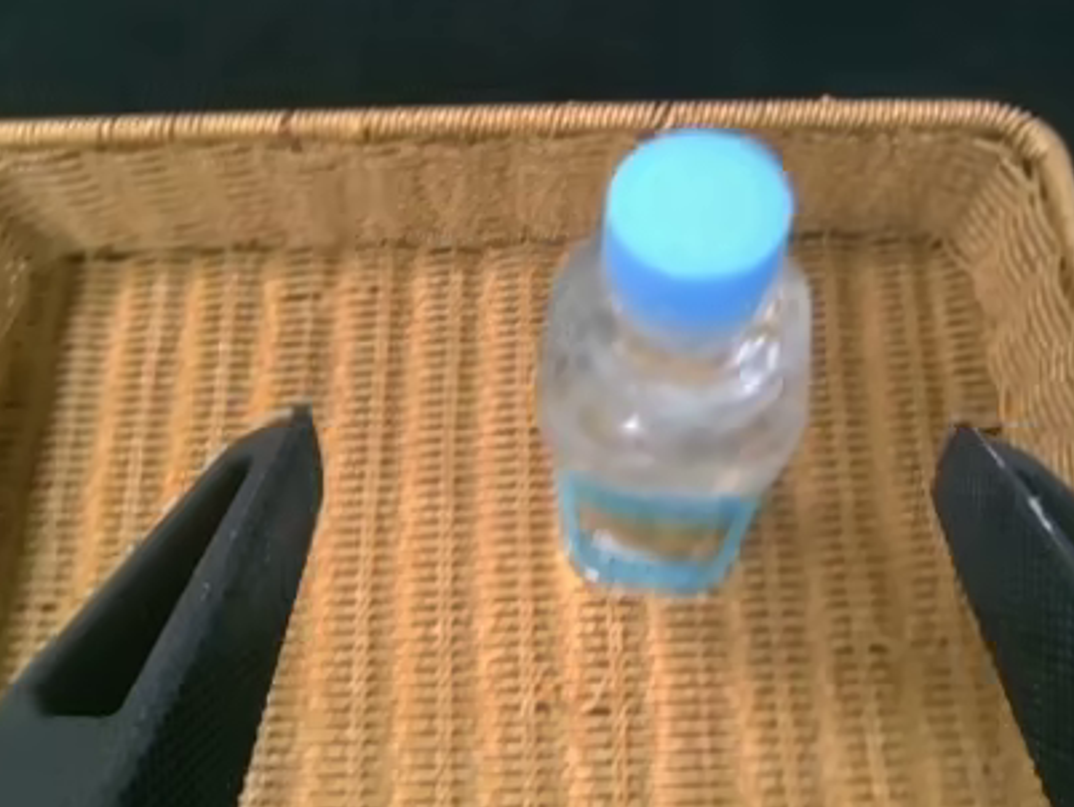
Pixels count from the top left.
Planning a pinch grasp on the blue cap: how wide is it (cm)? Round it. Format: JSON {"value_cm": 3}
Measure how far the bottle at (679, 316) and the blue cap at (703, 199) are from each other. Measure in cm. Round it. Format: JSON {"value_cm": 2}
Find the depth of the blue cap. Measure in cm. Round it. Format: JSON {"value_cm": 14}
